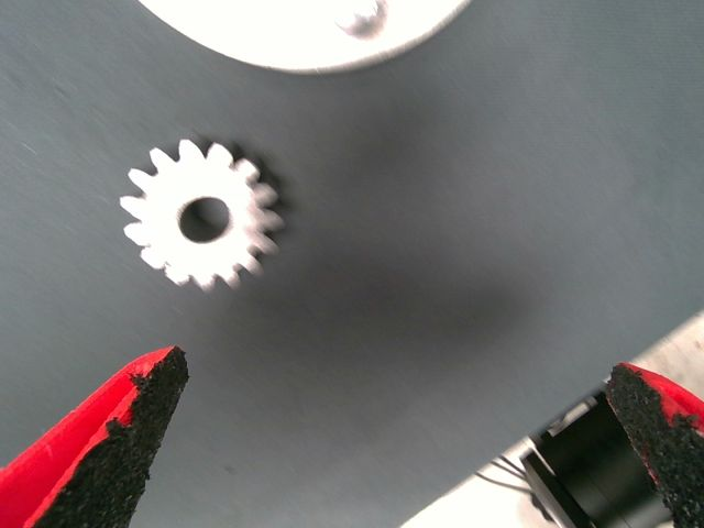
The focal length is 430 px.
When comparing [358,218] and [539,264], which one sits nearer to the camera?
[358,218]

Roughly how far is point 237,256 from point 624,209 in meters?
0.15

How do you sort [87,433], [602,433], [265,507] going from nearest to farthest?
[87,433], [265,507], [602,433]

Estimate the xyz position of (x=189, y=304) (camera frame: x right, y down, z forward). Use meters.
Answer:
(-0.059, 0.012, 0.148)

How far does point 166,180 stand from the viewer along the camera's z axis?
0.13 metres

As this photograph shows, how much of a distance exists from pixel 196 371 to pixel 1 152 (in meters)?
0.09

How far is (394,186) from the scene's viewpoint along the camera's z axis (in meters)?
0.15

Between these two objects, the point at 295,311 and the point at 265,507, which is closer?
the point at 295,311

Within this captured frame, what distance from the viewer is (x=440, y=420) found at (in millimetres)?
187

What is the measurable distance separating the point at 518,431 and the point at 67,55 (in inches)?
8.73

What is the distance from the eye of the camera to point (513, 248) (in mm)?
165

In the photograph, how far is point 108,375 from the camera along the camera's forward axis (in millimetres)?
152

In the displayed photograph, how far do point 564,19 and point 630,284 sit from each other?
11.1cm

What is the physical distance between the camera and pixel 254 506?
184 mm

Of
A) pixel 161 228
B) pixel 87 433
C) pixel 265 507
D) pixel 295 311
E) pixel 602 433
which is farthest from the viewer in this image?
pixel 602 433

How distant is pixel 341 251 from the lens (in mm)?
153

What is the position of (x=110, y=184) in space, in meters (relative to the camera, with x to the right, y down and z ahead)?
(-0.077, -0.026, 0.131)

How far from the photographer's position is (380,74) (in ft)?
0.44

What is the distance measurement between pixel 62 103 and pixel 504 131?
0.456 ft

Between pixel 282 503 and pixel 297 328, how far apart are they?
0.09 m

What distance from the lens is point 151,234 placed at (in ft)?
0.44

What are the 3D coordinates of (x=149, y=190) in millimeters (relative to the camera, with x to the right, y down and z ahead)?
(-64, -24, 130)
